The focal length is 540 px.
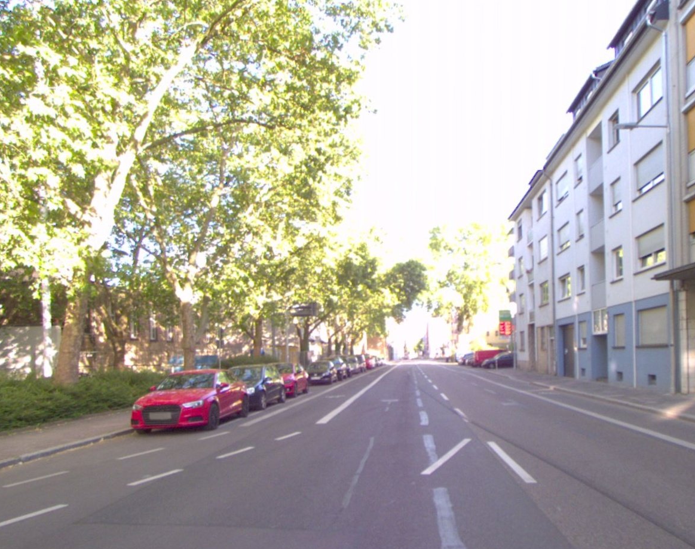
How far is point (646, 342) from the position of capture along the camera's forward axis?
1891 centimetres

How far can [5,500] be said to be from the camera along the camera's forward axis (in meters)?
7.26

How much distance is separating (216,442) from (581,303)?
21.2 meters

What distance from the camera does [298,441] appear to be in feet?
35.4

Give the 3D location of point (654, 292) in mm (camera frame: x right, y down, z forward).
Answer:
(10872, 651, 18203)

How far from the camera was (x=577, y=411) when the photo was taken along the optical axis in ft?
47.4

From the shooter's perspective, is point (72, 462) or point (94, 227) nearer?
point (72, 462)

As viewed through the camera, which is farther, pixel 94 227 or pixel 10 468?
pixel 94 227

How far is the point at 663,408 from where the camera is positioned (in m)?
13.6

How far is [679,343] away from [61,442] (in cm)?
1733

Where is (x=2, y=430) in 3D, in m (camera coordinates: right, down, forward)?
(-7.27, 3.42, 12.04)

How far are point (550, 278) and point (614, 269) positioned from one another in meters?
10.3

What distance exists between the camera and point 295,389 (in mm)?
22042

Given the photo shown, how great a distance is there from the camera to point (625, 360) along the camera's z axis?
67.7 ft

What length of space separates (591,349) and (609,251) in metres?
5.01

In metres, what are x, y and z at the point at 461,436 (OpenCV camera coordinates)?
(2.34, 3.27, 10.34)

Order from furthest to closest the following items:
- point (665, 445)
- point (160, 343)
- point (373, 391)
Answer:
point (160, 343) > point (373, 391) > point (665, 445)

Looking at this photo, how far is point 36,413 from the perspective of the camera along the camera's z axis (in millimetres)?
13329

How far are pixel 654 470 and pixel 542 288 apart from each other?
29691mm

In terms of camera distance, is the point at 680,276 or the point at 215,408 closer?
the point at 215,408

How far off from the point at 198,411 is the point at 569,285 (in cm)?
2365

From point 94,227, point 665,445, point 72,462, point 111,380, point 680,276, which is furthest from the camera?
point 111,380

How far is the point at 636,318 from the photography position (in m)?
19.7
